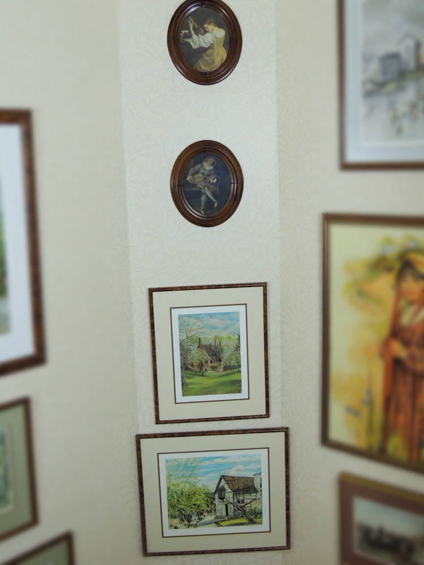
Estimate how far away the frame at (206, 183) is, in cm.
204.9
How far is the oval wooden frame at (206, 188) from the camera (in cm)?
204.9
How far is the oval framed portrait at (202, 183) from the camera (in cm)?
204.9
